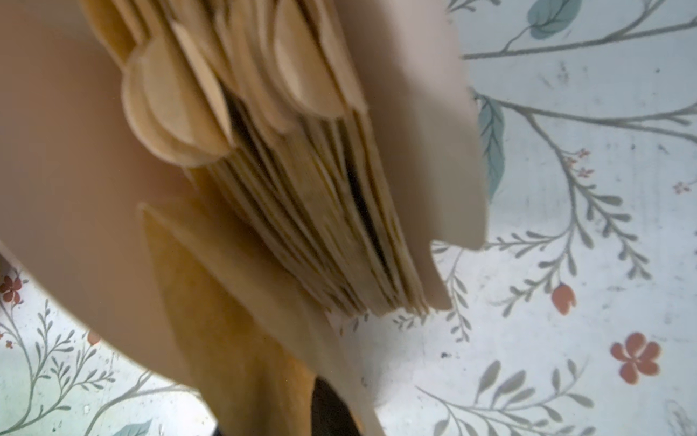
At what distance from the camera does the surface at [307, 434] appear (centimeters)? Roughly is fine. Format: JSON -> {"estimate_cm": 8}
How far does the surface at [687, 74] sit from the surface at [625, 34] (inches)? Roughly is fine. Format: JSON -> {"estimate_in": 1}
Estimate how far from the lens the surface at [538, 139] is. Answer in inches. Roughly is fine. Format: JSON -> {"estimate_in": 6}
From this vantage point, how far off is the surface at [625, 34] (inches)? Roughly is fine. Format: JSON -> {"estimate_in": 6}
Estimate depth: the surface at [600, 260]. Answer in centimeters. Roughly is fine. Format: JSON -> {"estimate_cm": 15}
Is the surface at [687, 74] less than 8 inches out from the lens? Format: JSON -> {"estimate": true}
